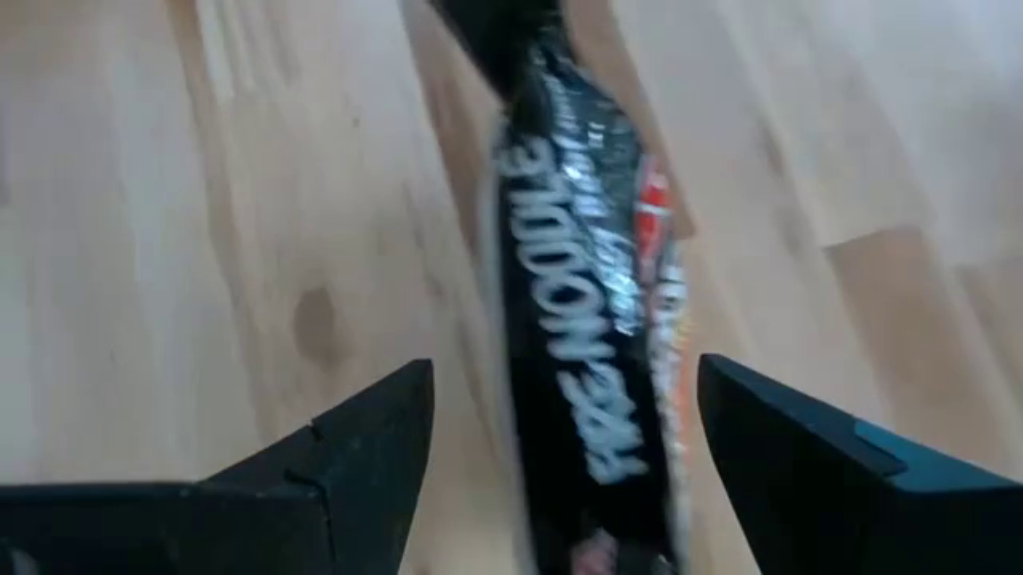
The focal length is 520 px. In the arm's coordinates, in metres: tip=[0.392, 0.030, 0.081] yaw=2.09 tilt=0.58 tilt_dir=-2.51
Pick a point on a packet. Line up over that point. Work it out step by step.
Packet: at (584, 288)
Spot straight below the gripper: (572, 377)
Offset right in the picture ≈ 0.001 m
Offset up in the picture ≈ 0.013 m
Picture right, in the arm's axes = (cos(yaw), sin(yaw)) = (cos(2.09), sin(2.09)) = (-0.496, 0.868)
Picture up, in the arm's axes = (-sin(yaw), cos(yaw)) = (-0.868, -0.496)
Move = offset right * picture right + offset up * picture up = 0.001 * (-0.496, 0.868) + 0.013 * (-0.868, -0.496) = (-0.012, -0.006) m
New position = tip + move = (0.392, 0.030) + (-0.012, -0.006) = (0.380, 0.024) m
Distance to move = sqrt((-0.012)^2 + (-0.006)^2) = 0.013 m
Already lined up (within 0.02 m)? 0.013 < 0.02, so yes
